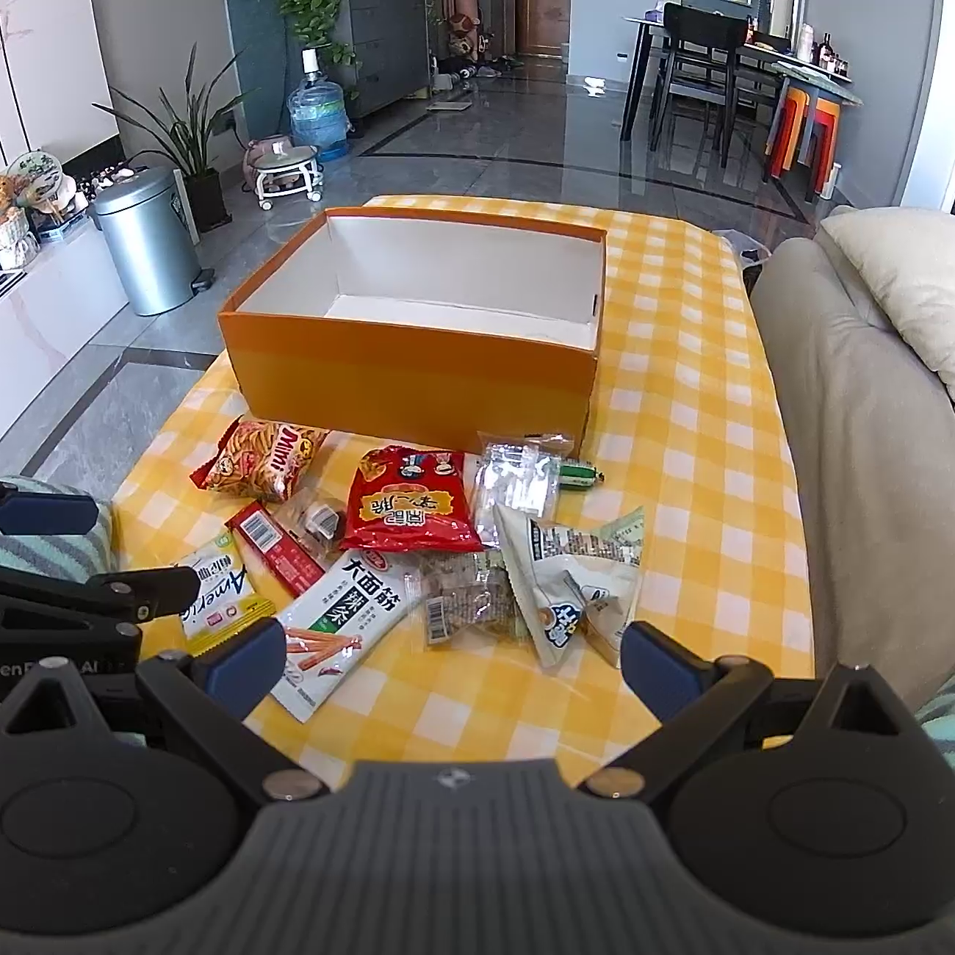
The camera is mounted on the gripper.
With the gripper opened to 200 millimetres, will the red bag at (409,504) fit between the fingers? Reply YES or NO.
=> YES.
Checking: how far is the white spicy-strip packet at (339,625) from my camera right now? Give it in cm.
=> 33
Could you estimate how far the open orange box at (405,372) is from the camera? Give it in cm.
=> 39
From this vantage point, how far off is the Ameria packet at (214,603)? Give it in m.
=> 0.34
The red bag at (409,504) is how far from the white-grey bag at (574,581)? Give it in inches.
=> 5
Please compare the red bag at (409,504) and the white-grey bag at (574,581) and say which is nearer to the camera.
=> white-grey bag
